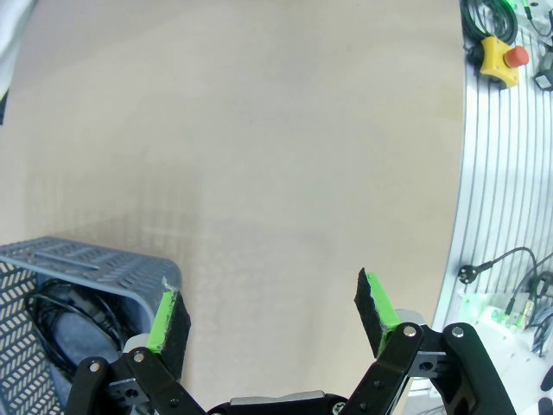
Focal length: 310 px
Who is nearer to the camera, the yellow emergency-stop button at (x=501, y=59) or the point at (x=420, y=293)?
the point at (x=420, y=293)

